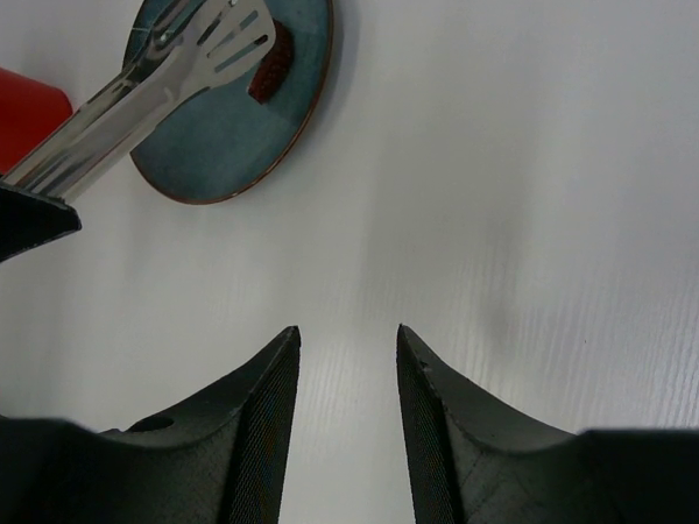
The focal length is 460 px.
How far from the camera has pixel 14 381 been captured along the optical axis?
19.43 inches

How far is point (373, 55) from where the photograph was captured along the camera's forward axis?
30.3 centimetres

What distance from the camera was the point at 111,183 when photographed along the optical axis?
429mm

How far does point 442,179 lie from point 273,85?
13.8 cm

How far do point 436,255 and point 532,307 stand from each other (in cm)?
6.3

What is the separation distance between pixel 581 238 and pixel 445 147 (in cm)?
9.4

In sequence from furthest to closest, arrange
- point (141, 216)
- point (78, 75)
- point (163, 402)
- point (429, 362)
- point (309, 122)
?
point (78, 75) > point (141, 216) > point (163, 402) > point (309, 122) > point (429, 362)

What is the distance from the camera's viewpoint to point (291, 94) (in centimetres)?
31.8

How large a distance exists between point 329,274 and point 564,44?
193 mm

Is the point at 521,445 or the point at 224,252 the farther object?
the point at 224,252

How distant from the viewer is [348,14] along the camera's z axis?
313 mm

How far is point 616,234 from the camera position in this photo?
22.9 centimetres

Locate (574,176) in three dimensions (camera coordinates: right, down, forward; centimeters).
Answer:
(12.0, -4.6, 24.0)

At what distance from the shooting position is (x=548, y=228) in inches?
9.66

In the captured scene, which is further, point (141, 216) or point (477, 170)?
point (141, 216)

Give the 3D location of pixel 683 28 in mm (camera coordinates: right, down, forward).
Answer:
(163, -114, 221)

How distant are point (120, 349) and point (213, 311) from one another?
12.0 centimetres

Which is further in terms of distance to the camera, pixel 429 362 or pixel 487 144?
pixel 487 144

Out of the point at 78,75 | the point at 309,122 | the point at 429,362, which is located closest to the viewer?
the point at 429,362

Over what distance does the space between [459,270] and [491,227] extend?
31 millimetres

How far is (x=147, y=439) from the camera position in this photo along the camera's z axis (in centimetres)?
6.2

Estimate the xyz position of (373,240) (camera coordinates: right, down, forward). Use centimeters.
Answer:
(1.6, -1.4, 29.6)

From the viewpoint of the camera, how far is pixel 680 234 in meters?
0.216
